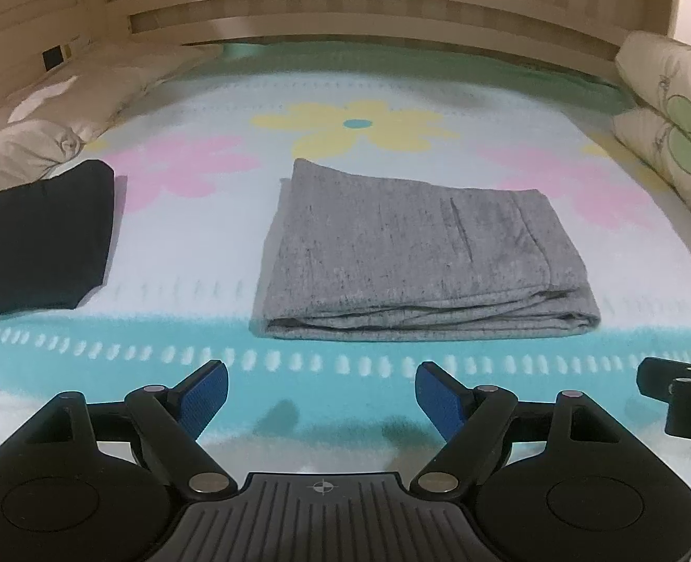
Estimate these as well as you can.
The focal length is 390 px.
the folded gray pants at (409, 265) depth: 0.35 m.
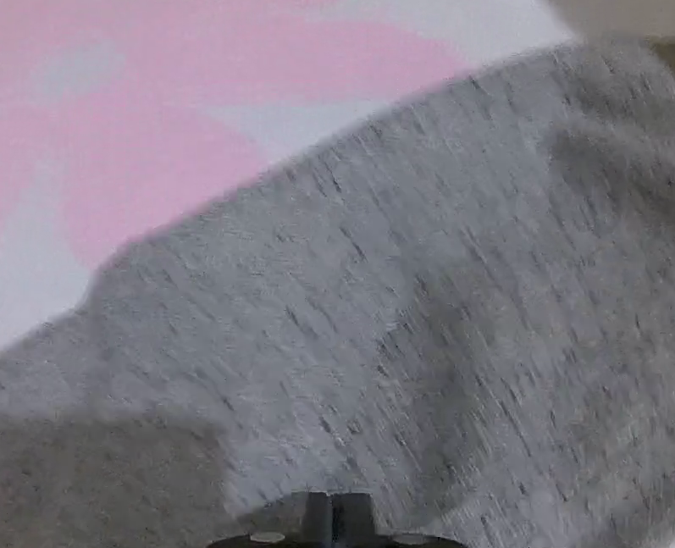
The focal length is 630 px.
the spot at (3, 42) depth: 0.19 m.
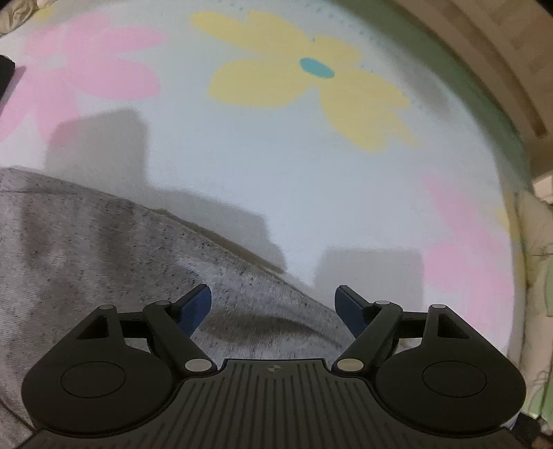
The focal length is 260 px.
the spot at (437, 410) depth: 0.04 m.
